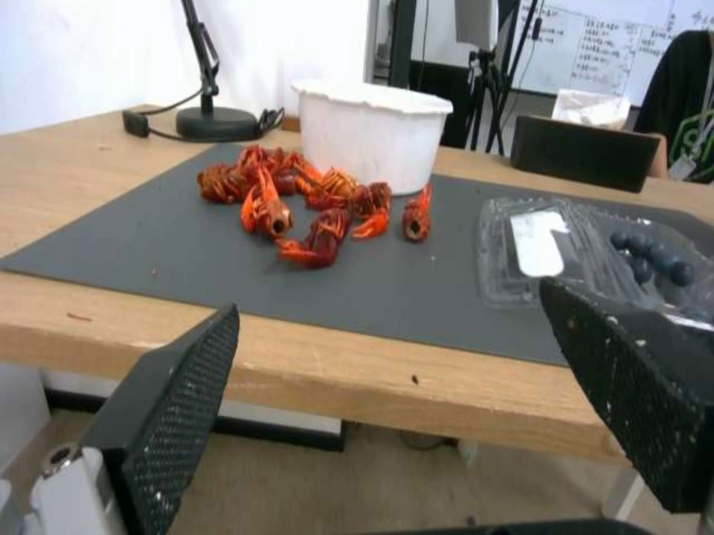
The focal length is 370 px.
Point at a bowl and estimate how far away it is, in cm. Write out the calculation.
Location: (372, 137)
Edges: (299, 107), (436, 152)
Apparent size = √((436 − 299)² + (152 − 107)²) = 144 px
True size ≈ 18.6 cm
Depth = focal length × true size / apparent size = 370 × 18.6 / 144 = 47.8 cm
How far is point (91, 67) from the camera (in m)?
0.81
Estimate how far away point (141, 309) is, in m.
0.25
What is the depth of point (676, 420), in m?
0.07
